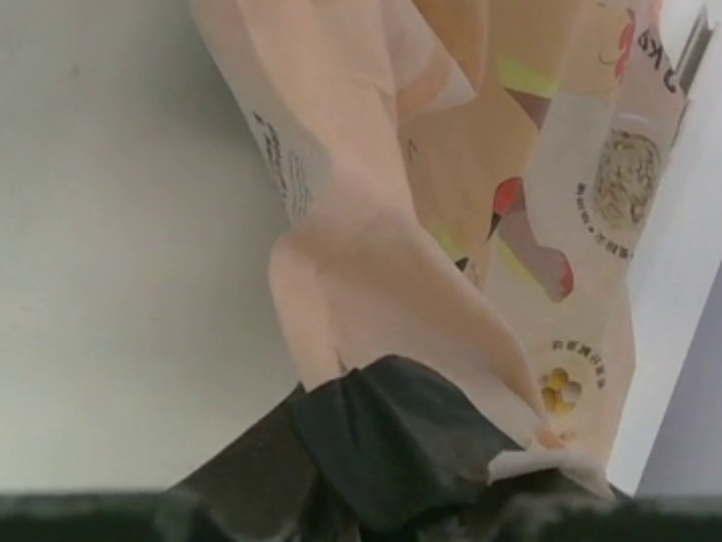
For pixel 472,135 versus pixel 3,322, the deeper object is pixel 472,135.
Of the two, pixel 436,408 and pixel 582,330, the farther is pixel 582,330.
Of pixel 165,87 and pixel 384,147, the camera is farther from pixel 165,87.
A straight line from pixel 201,534 to pixel 436,408 would be 7.0 cm long.
